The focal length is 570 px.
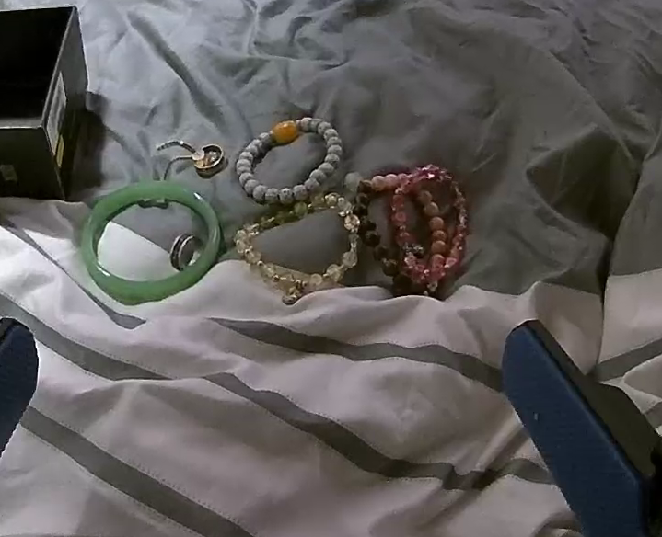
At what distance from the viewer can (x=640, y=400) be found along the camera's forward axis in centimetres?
19.3

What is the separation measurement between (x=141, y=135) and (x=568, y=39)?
33.4 cm

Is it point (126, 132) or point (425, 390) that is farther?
point (126, 132)

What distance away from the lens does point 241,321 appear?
24.5 cm

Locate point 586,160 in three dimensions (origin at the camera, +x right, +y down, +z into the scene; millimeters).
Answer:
(143, -55, 292)

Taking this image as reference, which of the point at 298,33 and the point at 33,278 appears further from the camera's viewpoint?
the point at 298,33

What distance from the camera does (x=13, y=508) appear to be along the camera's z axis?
0.174 m

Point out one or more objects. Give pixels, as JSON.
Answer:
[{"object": "green bangle", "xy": [154, 251]}]

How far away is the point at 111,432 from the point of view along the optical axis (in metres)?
0.183

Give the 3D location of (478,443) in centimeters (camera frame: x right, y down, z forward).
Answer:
(6.1, 7.3, 22.3)

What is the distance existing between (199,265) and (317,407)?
10.9 cm

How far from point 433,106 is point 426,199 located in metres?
0.068

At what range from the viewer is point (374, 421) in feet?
0.691

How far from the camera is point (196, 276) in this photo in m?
0.278

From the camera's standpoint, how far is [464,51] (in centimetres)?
38.2

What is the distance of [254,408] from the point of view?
19.7 centimetres

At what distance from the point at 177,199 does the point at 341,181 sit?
0.092 metres

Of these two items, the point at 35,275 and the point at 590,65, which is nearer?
the point at 35,275
